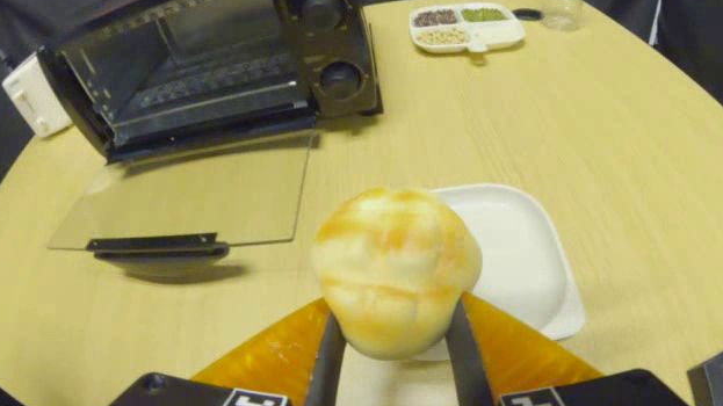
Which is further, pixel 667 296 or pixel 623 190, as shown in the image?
pixel 623 190

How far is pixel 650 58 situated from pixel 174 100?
0.580 meters

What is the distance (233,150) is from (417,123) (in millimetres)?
189

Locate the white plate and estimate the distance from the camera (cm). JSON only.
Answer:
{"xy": [520, 256], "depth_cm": 23.2}

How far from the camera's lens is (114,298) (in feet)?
0.893

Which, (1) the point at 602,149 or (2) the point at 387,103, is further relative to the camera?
(2) the point at 387,103

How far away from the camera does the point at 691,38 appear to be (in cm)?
53.6

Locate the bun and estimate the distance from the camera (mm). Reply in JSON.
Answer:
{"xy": [396, 283], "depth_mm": 128}

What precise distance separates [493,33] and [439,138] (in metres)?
0.219

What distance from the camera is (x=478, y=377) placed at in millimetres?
90

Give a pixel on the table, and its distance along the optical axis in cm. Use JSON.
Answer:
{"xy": [645, 146], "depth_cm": 26.0}

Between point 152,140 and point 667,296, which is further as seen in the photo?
point 152,140

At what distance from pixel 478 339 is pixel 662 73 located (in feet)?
1.427

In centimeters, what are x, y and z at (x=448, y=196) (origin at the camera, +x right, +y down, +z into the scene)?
(6.6, -0.5, 27.7)

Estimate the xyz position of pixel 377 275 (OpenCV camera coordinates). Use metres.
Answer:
(0.005, 0.029, 0.130)

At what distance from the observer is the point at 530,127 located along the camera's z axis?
1.013 feet

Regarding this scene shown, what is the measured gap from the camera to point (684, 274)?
0.184m

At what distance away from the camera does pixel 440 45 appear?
1.330 feet

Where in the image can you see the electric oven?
(222, 53)

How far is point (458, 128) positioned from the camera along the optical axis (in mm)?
327

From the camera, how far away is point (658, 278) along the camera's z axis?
0.191 m
